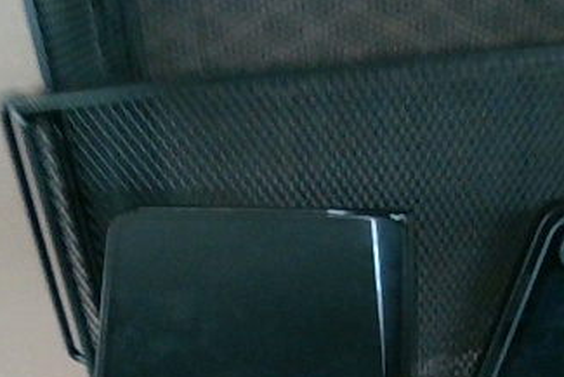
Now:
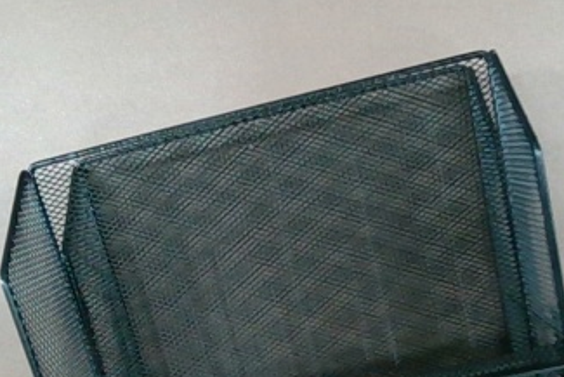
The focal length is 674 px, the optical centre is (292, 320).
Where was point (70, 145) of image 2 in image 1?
out of view
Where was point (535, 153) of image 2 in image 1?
out of view
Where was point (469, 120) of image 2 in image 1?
out of view
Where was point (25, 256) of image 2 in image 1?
out of view
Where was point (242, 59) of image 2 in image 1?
out of view
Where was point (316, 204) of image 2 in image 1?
out of view
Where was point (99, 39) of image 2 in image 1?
out of view
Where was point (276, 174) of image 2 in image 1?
out of view
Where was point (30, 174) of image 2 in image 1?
out of view
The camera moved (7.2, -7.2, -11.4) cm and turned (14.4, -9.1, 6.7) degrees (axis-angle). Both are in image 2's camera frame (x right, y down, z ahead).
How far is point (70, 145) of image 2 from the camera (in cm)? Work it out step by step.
Match in image 1: out of view, so can't triangulate
Depth ~ 41.3 cm
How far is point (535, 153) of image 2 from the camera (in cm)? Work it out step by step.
Match in image 1: out of view, so can't triangulate
Depth ~ 28.2 cm
